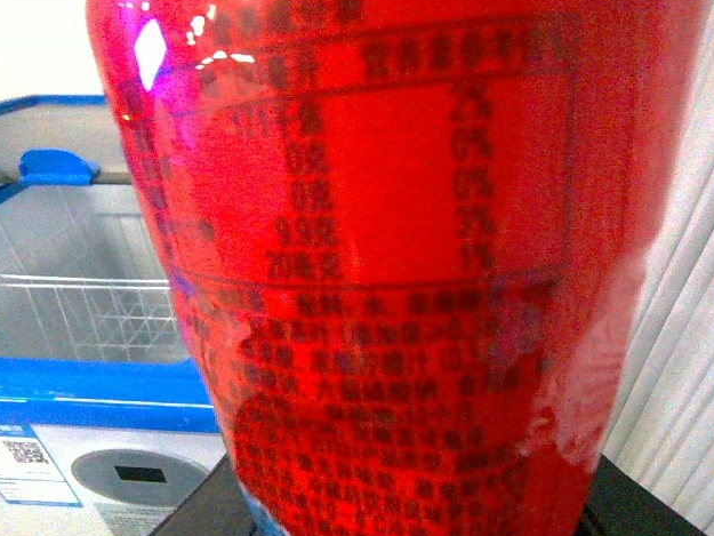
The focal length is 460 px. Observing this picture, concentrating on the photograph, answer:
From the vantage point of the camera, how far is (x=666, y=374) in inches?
22.02

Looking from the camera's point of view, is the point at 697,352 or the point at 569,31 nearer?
the point at 569,31

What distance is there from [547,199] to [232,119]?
0.119 feet

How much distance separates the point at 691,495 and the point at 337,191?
27.32 inches

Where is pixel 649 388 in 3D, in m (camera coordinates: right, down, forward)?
(0.389, 0.160, 0.595)

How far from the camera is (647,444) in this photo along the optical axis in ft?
2.021

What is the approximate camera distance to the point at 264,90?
48 millimetres

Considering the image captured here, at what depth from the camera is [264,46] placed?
1.85 inches

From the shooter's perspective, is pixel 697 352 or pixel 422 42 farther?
pixel 697 352

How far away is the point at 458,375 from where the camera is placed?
5.2cm

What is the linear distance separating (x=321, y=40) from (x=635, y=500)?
0.073 metres

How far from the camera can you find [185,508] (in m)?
0.060

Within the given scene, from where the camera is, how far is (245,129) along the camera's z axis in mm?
50

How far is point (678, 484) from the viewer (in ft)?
1.832

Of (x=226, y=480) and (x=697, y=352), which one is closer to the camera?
(x=226, y=480)

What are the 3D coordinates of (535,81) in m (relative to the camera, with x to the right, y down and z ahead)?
(0.019, -0.019, 0.047)

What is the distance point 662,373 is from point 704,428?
0.249ft
